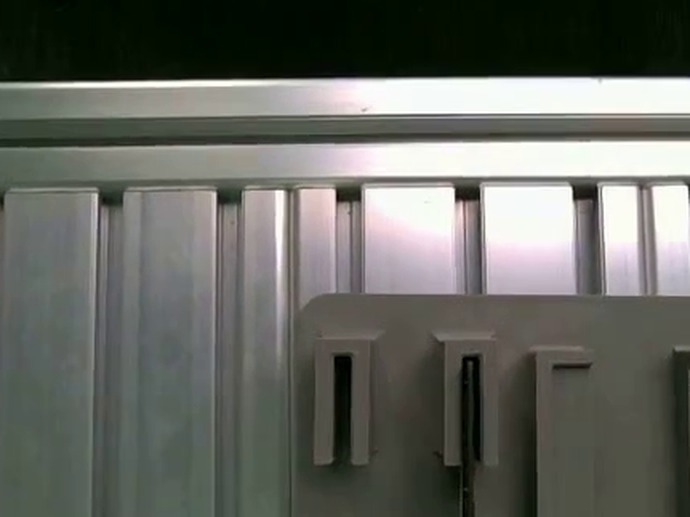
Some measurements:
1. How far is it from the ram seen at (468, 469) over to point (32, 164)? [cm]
16.9 centimetres or so.
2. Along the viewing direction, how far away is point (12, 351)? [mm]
212 millimetres, roughly.
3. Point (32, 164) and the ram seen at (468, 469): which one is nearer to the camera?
The closer one is the ram seen at (468, 469).
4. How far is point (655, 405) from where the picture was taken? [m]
The camera is 0.188 metres from point (655, 405).
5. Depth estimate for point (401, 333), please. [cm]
Estimated at 19.8 centimetres.
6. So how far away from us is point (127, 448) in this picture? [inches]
The depth is 8.1 inches.
